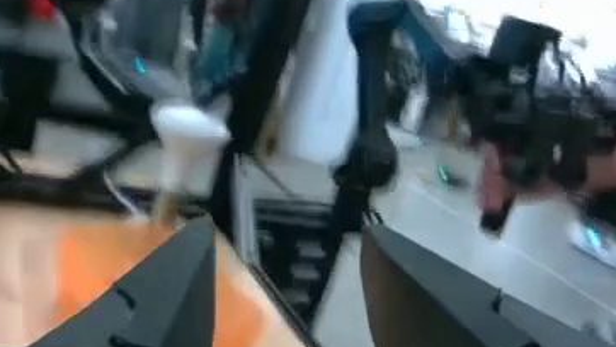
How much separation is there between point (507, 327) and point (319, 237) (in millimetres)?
918

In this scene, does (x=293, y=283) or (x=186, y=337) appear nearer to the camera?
(x=186, y=337)

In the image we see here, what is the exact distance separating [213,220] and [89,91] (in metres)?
0.47

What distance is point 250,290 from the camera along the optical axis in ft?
2.11

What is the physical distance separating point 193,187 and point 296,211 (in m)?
0.22

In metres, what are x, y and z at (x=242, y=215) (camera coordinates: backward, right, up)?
(-0.776, -0.094, -0.058)

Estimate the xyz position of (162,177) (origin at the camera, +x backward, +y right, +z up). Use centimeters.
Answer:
(-69.9, -18.9, -0.6)

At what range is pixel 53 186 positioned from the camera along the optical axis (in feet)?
2.31

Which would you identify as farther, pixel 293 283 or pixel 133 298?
pixel 293 283

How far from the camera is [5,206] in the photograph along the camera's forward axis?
644 millimetres

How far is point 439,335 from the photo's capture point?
0.08 m

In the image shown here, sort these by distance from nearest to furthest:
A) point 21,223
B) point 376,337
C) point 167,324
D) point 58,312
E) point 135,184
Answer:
point 167,324 < point 376,337 < point 58,312 < point 21,223 < point 135,184

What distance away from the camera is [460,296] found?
0.257ft

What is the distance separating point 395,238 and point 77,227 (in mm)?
640

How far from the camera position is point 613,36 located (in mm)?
3084

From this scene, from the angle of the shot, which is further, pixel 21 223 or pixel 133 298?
pixel 21 223

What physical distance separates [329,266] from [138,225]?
39.1 cm

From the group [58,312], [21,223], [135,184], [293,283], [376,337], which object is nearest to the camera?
[376,337]

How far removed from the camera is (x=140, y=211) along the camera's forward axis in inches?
29.09

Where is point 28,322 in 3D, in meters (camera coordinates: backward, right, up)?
(-0.456, -0.242, -0.129)

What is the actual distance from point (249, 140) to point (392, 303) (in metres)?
0.72

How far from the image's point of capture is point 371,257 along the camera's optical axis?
101 mm

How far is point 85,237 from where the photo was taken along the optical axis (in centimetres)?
59.4
